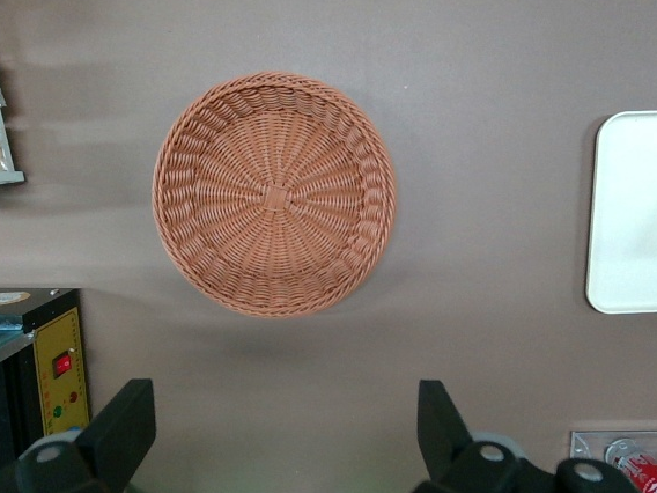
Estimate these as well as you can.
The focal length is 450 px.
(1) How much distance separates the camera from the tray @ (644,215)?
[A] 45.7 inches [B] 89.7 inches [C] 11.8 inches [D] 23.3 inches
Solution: [D] 23.3 inches
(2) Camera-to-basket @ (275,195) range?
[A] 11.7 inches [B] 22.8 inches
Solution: [B] 22.8 inches
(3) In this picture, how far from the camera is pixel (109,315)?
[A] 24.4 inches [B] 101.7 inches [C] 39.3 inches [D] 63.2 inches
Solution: [A] 24.4 inches
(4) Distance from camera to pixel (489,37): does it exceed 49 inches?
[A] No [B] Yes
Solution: [A] No
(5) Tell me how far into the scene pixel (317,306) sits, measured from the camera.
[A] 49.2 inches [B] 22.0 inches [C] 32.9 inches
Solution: [B] 22.0 inches
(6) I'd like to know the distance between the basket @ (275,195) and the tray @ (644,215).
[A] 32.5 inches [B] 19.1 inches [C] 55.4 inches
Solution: [B] 19.1 inches
